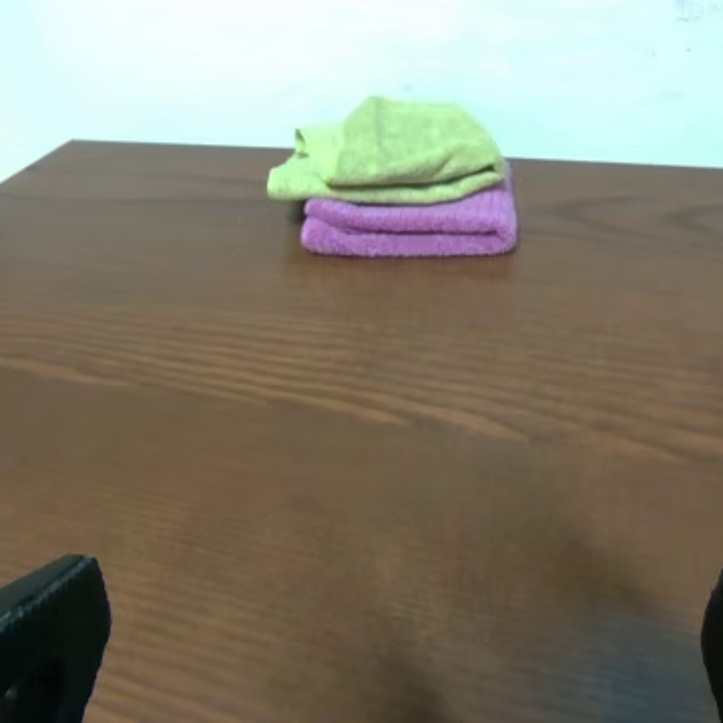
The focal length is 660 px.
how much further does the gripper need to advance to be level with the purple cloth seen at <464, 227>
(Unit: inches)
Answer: Approximately 14.4 inches
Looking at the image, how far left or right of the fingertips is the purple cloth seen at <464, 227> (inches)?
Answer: Right by 1.7 inches
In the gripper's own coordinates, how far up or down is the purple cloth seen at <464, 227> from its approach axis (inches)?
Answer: Down by 1.6 inches
